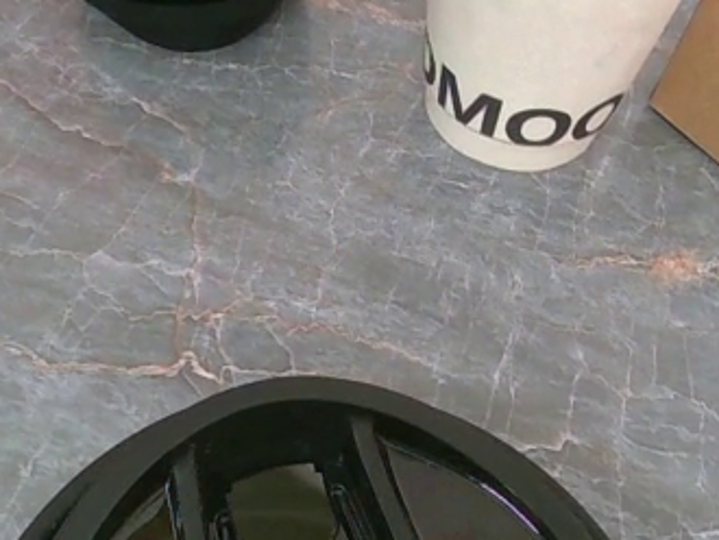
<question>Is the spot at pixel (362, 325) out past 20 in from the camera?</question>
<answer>no</answer>
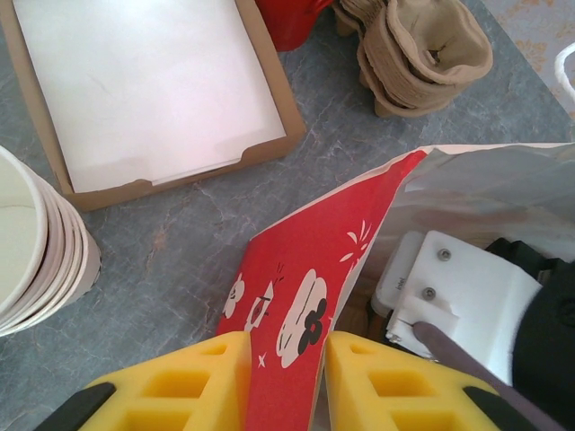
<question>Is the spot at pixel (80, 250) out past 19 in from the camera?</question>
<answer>no</answer>
